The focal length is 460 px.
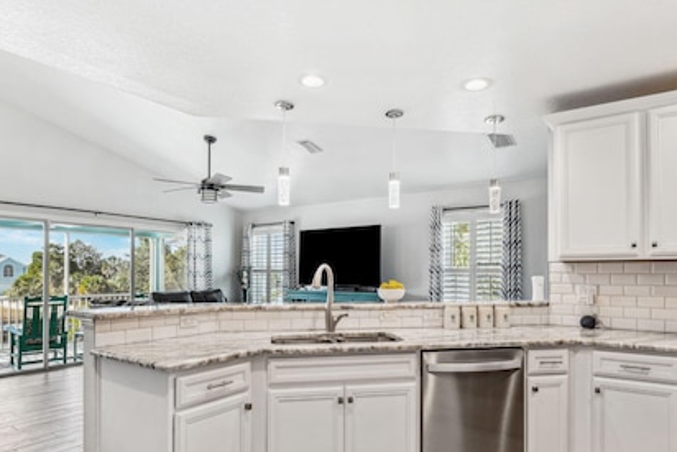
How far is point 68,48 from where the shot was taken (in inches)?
97.2

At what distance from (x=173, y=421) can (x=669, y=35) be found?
286 cm

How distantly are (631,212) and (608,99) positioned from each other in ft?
2.56

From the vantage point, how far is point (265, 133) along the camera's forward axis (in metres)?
5.73

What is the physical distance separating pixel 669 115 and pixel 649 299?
3.68ft

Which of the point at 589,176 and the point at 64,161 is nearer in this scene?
the point at 589,176

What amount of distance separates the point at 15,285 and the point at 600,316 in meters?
6.75

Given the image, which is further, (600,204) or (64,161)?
(64,161)

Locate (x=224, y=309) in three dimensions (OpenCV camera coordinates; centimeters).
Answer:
(-71, 53, 284)

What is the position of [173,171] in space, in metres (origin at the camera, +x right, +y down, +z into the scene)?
(-2.66, -0.84, 7.60)

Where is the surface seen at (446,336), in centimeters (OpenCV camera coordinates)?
(65, 67, 270)

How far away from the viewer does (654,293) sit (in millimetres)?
2832

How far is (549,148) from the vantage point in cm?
318

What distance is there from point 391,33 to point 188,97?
1508mm

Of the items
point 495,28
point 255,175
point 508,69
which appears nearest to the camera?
point 495,28

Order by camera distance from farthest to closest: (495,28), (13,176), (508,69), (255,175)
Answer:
1. (255,175)
2. (13,176)
3. (508,69)
4. (495,28)

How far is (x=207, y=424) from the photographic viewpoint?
1.98m

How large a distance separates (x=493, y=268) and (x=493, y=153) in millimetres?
1796

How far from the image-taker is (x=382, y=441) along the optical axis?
2300 millimetres

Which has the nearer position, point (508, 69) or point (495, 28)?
point (495, 28)

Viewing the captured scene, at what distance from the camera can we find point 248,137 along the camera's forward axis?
5.87 metres

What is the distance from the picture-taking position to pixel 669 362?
223 centimetres

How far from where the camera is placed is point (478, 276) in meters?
6.48
